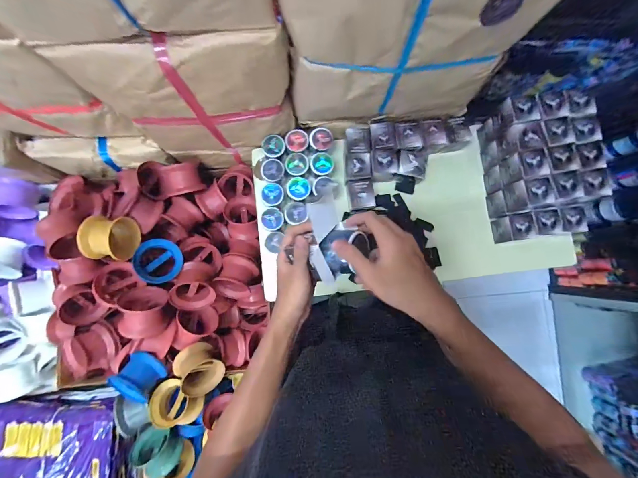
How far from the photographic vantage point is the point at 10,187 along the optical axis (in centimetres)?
84.1

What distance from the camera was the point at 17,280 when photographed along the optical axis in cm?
80.5

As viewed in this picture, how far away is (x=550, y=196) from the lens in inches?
23.36

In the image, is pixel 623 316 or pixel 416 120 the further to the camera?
pixel 623 316

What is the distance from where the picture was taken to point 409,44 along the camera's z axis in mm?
425

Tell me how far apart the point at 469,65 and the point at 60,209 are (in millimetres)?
1025

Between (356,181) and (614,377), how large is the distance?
4.938 ft

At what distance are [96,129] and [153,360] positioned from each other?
60.8cm

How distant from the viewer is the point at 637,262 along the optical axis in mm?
1134

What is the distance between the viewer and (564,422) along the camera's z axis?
0.29 metres

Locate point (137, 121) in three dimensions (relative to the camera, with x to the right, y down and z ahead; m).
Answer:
(-0.385, -0.251, 0.601)

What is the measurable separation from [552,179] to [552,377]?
4.347 feet

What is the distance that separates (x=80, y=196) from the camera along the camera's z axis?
0.78 meters

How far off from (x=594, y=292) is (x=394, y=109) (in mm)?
1295

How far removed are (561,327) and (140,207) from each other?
1.82 metres

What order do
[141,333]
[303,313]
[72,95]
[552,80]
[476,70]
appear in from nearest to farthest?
[303,313] < [476,70] < [72,95] < [141,333] < [552,80]

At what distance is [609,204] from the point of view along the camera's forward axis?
1.24m

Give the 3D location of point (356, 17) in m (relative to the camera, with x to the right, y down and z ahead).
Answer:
(0.054, -0.318, 0.406)

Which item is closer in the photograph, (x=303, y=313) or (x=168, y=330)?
(x=303, y=313)

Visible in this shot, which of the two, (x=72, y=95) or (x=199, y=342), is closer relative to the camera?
(x=72, y=95)

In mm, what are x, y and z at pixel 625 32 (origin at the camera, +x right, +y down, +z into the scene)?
(826, -557, 760)

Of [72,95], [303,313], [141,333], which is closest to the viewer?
[303,313]

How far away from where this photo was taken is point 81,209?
771mm
